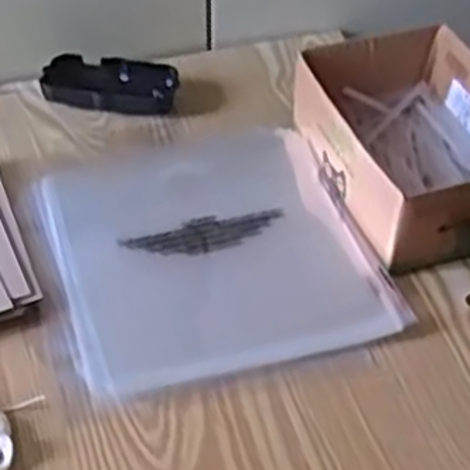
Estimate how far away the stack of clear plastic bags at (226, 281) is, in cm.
64.4
